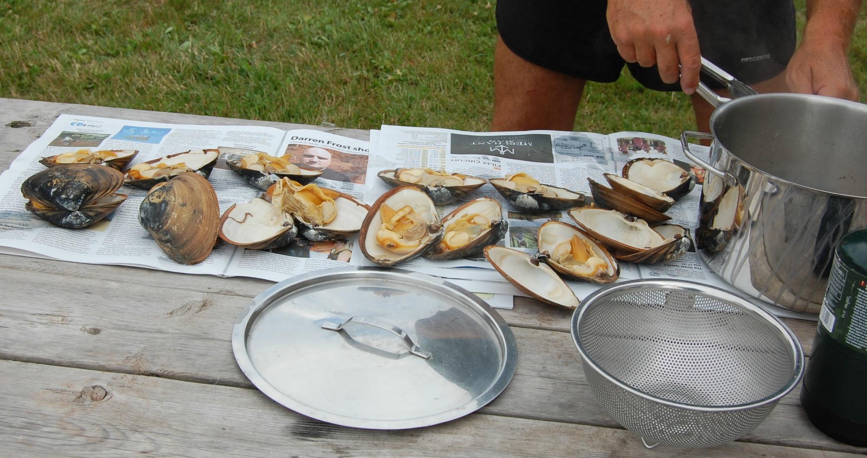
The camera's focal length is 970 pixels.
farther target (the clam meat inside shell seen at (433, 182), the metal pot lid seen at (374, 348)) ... clam meat inside shell
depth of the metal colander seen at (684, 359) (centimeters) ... 85.6
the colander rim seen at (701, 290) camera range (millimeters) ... 850
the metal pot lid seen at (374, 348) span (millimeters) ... 248
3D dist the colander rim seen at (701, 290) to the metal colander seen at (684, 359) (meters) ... 0.062
